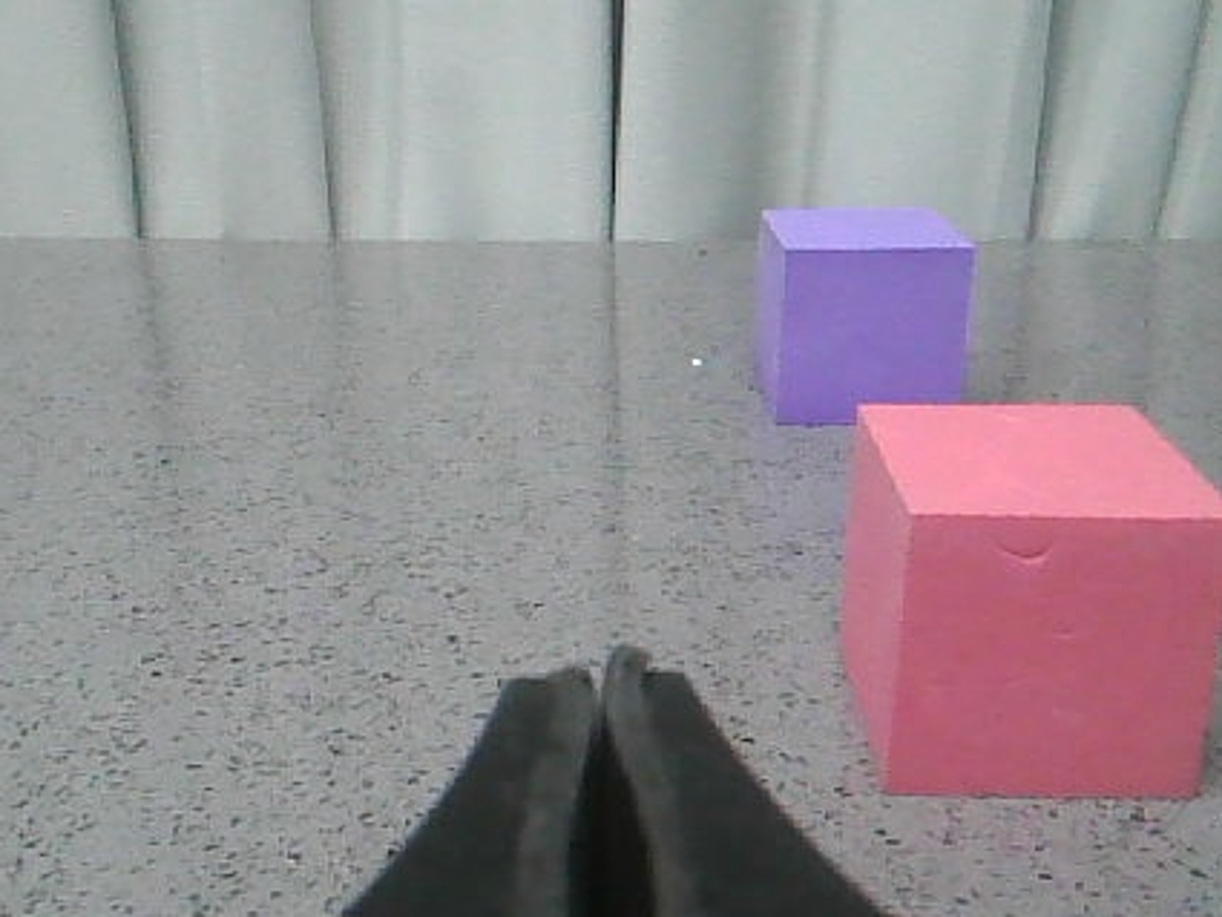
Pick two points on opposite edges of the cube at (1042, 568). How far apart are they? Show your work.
True size ≈ 8.1 cm
Edge pixels: (1042, 406), (1042, 794)
Size in the image = 794 - 406 = 388 px
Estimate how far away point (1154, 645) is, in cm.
26.1
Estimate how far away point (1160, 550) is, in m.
0.25
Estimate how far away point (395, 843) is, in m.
0.26
